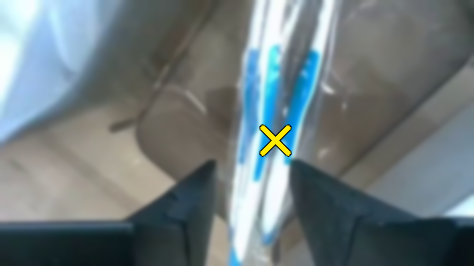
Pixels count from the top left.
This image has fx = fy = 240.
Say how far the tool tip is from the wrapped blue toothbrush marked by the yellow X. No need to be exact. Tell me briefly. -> 0.02 m, roughly.
